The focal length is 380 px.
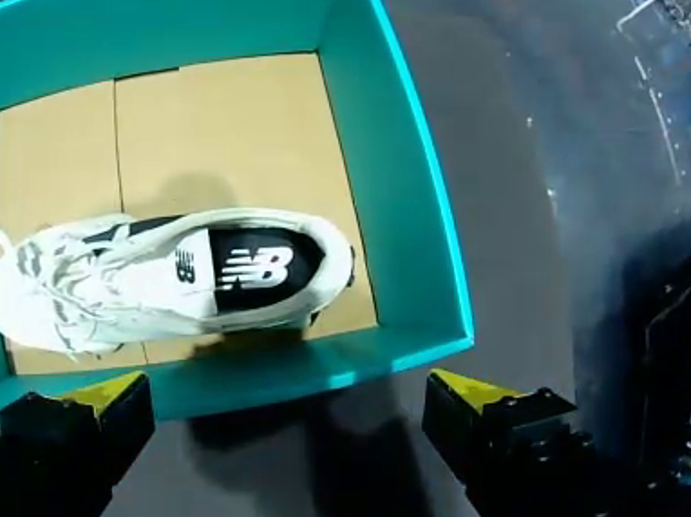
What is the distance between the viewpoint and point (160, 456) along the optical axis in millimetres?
282

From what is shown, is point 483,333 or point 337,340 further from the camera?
point 483,333

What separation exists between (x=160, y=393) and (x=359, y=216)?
0.230 meters

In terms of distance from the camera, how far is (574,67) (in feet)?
5.542

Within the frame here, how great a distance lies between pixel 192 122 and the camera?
1.041 feet

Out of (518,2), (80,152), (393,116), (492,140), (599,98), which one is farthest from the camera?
(599,98)

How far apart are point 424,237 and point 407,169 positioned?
1.88 inches

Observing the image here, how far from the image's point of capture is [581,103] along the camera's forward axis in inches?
64.98

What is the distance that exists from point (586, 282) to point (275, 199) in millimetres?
1660

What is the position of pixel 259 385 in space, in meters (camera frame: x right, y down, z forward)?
(-0.045, 0.070, 0.198)

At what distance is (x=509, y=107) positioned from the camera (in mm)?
449

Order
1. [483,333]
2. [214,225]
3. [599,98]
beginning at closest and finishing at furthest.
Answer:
[214,225] < [483,333] < [599,98]

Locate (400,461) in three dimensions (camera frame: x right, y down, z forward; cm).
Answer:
(6.2, 20.6, 35.1)

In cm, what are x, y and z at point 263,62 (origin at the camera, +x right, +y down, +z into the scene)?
(-7.8, -19.7, 34.3)

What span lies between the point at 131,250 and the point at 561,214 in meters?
1.666

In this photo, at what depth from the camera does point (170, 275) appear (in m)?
0.211

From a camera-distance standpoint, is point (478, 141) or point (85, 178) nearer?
point (85, 178)

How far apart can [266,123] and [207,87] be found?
0.228 ft

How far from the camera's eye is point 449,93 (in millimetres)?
419

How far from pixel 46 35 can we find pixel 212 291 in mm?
256

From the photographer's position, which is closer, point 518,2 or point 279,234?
point 279,234

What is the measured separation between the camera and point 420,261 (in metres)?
0.263

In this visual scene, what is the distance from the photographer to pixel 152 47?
274 mm
